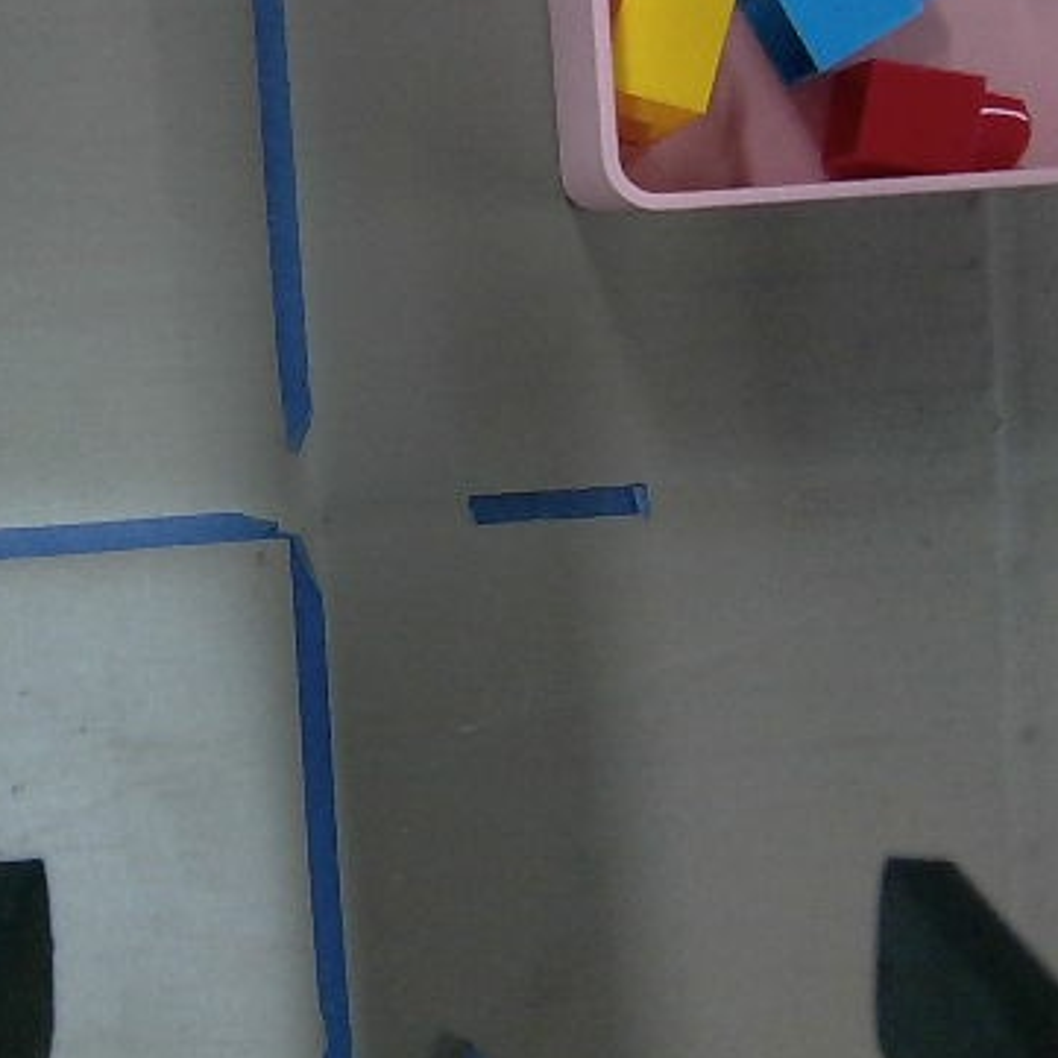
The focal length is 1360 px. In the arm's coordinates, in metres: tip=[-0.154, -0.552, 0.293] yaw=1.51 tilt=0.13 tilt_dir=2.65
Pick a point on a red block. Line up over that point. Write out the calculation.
Red block: pixel (904, 121)
Spot straight below the gripper: (367, 566)
Error right in the image ~ 0.169 m
Error up in the image ~ 0.141 m
Image right, in the arm's axes = (cos(yaw), sin(yaw)) = (cos(1.51), sin(1.51)) = (0.061, 0.998)
Image up, in the arm's axes = (-sin(yaw), cos(yaw)) = (-0.998, 0.061)
Move = error right * image right + error up * image up = 0.169 * (0.061, 0.998) + 0.141 * (-0.998, 0.061) = (-0.130, 0.177) m
Target = tip + move = (-0.154, -0.552) + (-0.130, 0.177) = (-0.284, -0.375) m
Distance to move = sqrt((-0.130)**2 + 0.177**2) = 0.220 m
Lined up to begin with (within 0.02 m)? 0.220 >= 0.02, so no
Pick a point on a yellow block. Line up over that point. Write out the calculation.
Yellow block: pixel (675, 4)
Spot straight below the gripper: (367, 566)
Error right in the image ~ 0.094 m
Error up in the image ~ 0.173 m
Image right, in the arm's axes = (cos(yaw), sin(yaw)) = (cos(1.51), sin(1.51)) = (0.061, 0.998)
Image up, in the arm's axes = (-sin(yaw), cos(yaw)) = (-0.998, 0.061)
Move = error right * image right + error up * image up = 0.094 * (0.061, 0.998) + 0.173 * (-0.998, 0.061) = (-0.167, 0.104) m
Target = tip + move = (-0.154, -0.552) + (-0.167, 0.104) = (-0.321, -0.448) m
Distance to move = sqrt((-0.167)**2 + 0.104**2) = 0.197 m
Lined up to begin with (within 0.02 m)? 0.197 >= 0.02, so no
